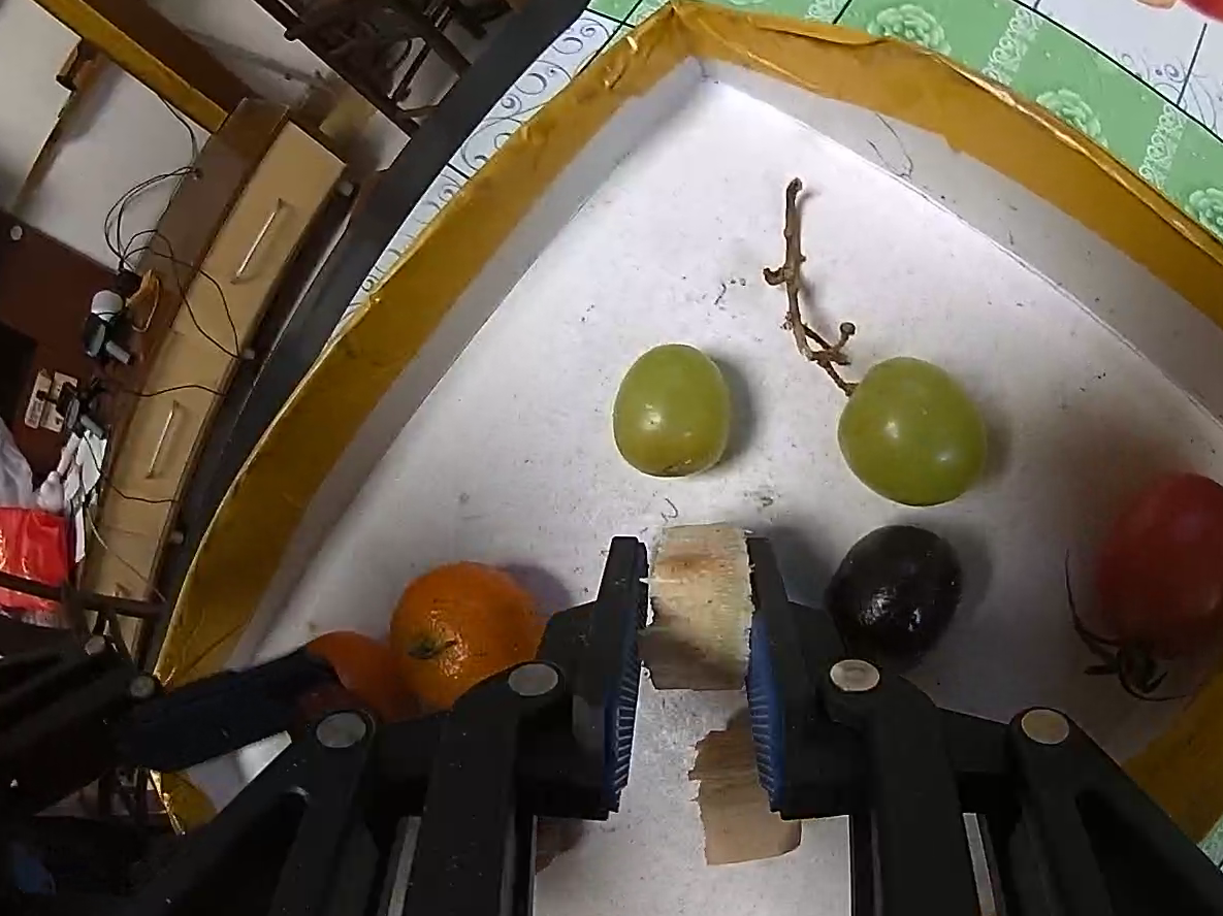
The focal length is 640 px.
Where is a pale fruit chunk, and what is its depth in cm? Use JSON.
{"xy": [695, 646], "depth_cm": 10.3}
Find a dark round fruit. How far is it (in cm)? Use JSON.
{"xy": [895, 589], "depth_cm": 10.0}
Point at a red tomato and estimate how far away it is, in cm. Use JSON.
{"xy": [1176, 552], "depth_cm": 8.1}
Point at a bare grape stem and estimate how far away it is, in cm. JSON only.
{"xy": [821, 352], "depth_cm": 13.4}
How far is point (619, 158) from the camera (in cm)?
16.3
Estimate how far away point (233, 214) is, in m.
1.173
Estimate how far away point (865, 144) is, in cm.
13.7
